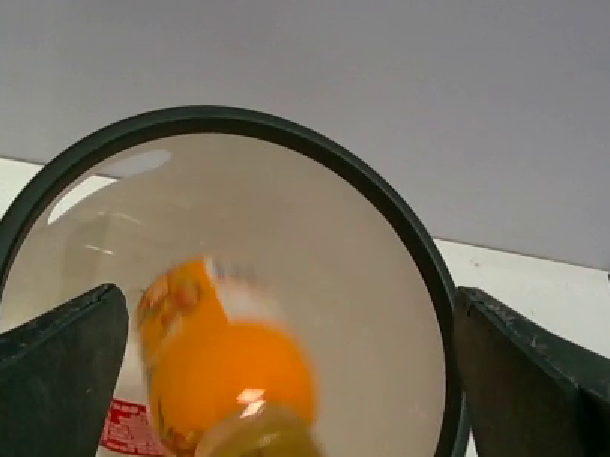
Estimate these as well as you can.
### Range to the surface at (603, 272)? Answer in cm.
70.8 centimeters

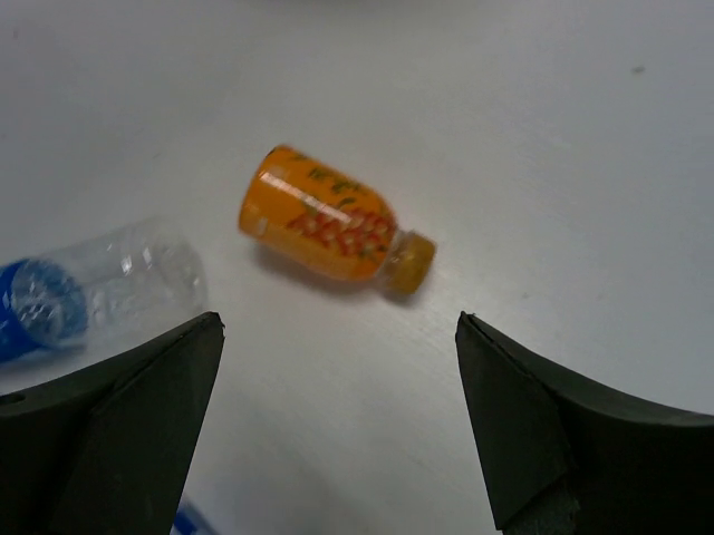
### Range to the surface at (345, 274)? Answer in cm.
26.5 centimeters

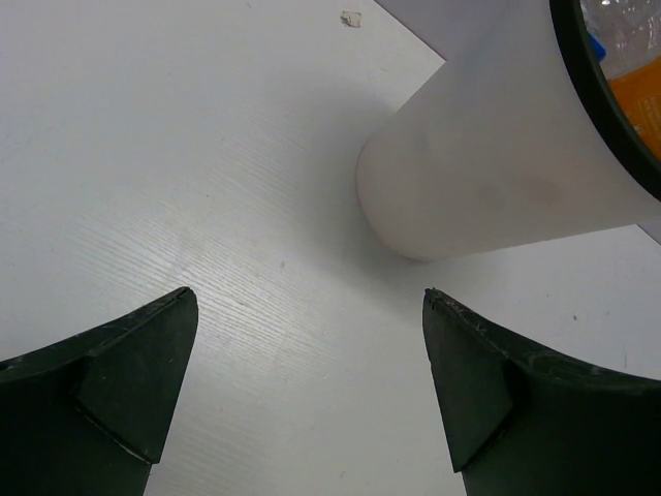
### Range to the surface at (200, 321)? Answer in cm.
32.7 centimeters

